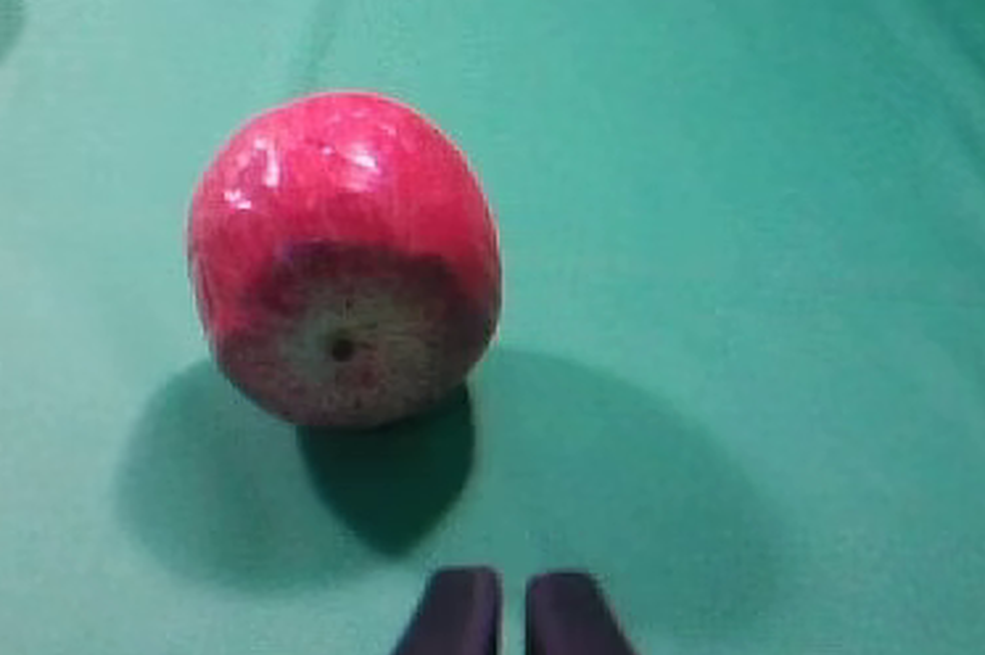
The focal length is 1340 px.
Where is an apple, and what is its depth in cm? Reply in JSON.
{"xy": [341, 239], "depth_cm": 29.7}
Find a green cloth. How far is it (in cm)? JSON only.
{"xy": [917, 373], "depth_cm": 37.2}
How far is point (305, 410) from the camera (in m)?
0.319
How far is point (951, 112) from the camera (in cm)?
49.4
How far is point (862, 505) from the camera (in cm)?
33.1
